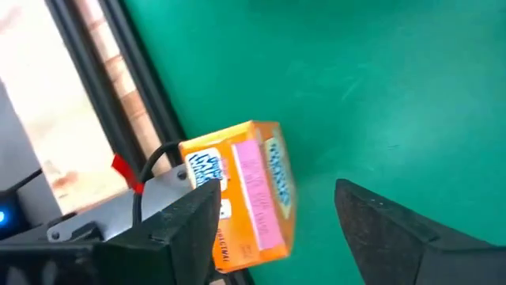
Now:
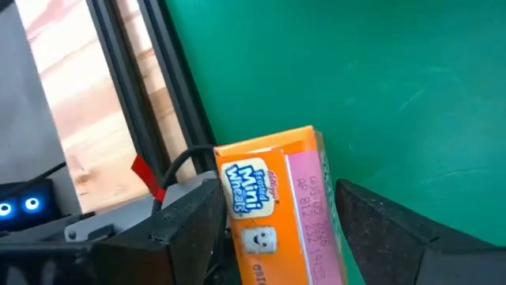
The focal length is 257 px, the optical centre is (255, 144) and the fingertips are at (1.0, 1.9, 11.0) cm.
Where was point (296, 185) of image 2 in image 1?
[242, 166]
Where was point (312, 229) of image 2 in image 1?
[256, 198]
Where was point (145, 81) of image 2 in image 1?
[116, 84]
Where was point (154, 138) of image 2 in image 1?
[128, 137]
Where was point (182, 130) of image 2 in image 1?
[155, 128]
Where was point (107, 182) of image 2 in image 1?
[85, 182]
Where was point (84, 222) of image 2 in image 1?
[66, 223]
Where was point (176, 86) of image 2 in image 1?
[146, 89]
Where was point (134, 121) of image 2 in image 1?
[108, 123]
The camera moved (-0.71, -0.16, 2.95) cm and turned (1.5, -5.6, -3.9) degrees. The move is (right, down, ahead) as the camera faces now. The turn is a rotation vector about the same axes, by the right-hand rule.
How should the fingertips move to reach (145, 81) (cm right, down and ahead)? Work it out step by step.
Same point in image 1: (116, 84)
Lens distortion: small
Corrected for the turn = (116, 84) rotated by (-1.5, 5.6, 3.9) degrees = (151, 86)
Disparity in x = 151 − 145 = 6 px, too small to triangulate
Estimated depth ≈ 23.7 cm
Right of the camera = (x − centre x) × depth / focal length = (145 − 255) × 23.7 / 257 = -10.1 cm
Down from the camera = (y − centre y) × depth / focal length = (81 − 144) × 23.7 / 257 = -5.8 cm
Offset = (right, down, depth) − fingertips = (-10.1, -5.8, 23.7) − (1.0, 1.9, 11.0) = (-11.1, -7.7, 12.7) cm
Is that point where the fingertips would close? no
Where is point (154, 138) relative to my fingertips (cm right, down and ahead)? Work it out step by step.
Same point in image 1: (128, 137)
Lens distortion: small
Corrected for the turn = (128, 137) rotated by (-1.5, 5.6, 3.9) degrees = (158, 136)
Disparity in x = 158 − 154 = 4 px, too small to triangulate
Estimated depth ≈ 23.1 cm
Right of the camera = (x − centre x) × depth / focal length = (154 − 255) × 23.1 / 257 = -9.1 cm
Down from the camera = (y − centre y) × depth / focal length = (138 − 144) × 23.1 / 257 = -0.5 cm
Offset = (right, down, depth) − fingertips = (-9.1, -0.5, 23.1) − (1.0, 1.9, 11.0) = (-10.1, -2.4, 12.1) cm
Is that point where the fingertips would close? no
